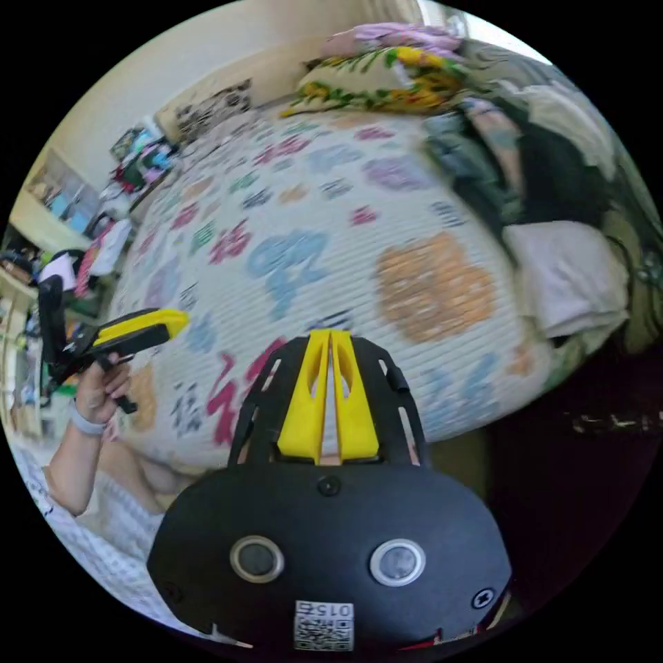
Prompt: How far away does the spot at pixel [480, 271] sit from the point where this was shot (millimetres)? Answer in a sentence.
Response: That's 243 mm.

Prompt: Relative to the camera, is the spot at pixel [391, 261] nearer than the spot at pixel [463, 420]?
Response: No.

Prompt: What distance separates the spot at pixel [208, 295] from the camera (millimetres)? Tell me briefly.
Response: Depth: 330 mm.

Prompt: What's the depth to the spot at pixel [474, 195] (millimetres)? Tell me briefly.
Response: 259 mm or so.

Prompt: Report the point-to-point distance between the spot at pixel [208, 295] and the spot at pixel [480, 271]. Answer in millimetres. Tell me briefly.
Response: About 482 mm apart.

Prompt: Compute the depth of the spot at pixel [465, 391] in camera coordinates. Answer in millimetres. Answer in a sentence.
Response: It's 214 mm away.

